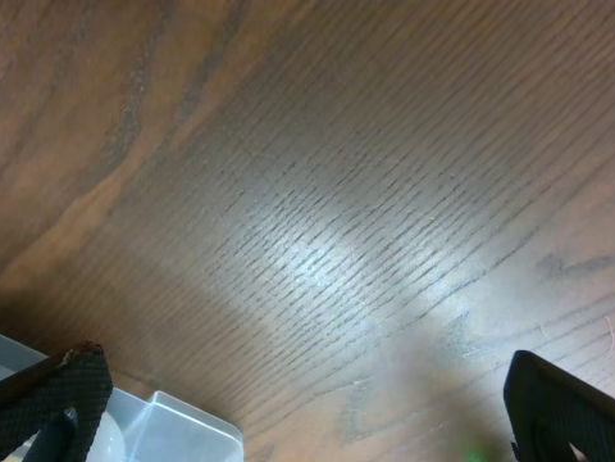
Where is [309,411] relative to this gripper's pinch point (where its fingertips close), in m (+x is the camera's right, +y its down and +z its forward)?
(0.003, 0.084, 0.179)

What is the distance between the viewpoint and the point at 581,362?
27.1 centimetres

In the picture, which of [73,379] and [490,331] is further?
[490,331]

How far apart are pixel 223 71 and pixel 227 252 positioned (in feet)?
0.29

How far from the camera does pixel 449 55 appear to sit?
178mm

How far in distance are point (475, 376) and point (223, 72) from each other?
23.7 cm

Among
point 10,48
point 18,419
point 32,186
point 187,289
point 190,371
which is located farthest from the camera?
point 190,371

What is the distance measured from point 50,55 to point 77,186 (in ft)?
0.19

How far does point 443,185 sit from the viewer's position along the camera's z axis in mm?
206

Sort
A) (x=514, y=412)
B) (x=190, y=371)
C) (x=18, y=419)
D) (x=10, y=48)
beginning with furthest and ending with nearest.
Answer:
1. (x=190, y=371)
2. (x=10, y=48)
3. (x=514, y=412)
4. (x=18, y=419)

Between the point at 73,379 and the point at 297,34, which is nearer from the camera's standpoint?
the point at 73,379

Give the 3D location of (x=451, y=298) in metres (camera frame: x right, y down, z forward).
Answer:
(0.082, 0.038, 0.239)

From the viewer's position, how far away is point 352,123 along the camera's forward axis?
18.9 centimetres

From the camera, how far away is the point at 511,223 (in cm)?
21.9

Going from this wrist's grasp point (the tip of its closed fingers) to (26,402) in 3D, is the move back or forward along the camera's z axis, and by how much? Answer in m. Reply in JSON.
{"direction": "back", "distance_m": 0.026}

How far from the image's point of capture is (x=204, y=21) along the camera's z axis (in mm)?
165

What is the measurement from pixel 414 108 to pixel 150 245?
14.4cm

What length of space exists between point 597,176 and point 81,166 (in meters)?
0.25

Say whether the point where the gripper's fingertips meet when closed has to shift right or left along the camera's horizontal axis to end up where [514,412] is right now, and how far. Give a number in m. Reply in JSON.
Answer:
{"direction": "right", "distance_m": 0.048}

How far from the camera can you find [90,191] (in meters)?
0.20

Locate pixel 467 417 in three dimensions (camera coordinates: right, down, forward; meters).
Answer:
(0.110, 0.129, 0.288)

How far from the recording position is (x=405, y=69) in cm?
17.9

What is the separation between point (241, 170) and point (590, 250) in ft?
0.64

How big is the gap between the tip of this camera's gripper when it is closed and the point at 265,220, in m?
0.12

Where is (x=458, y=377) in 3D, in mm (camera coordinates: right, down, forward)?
(97, 95, 270)

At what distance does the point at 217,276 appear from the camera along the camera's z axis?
221 mm

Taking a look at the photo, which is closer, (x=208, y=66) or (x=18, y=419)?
(x=18, y=419)
